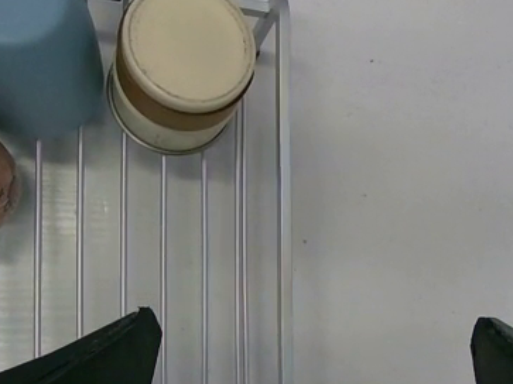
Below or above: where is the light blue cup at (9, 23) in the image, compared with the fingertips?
above
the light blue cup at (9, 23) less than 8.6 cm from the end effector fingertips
no
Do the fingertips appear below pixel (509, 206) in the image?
yes
